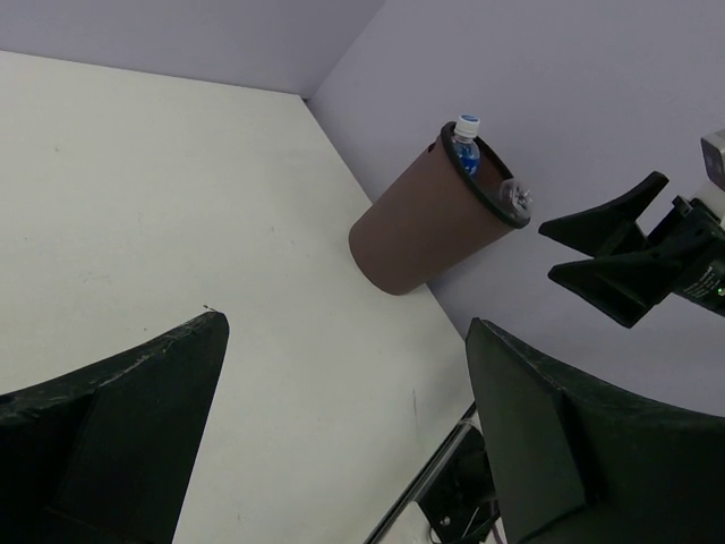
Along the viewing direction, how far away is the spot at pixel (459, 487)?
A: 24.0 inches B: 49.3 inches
A

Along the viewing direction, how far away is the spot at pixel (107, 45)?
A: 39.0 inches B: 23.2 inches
B

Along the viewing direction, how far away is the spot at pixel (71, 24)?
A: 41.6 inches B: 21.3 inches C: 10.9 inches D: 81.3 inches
B

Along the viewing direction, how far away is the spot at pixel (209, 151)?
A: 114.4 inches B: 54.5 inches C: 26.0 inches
C

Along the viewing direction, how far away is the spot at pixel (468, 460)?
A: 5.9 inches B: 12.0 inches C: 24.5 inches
C

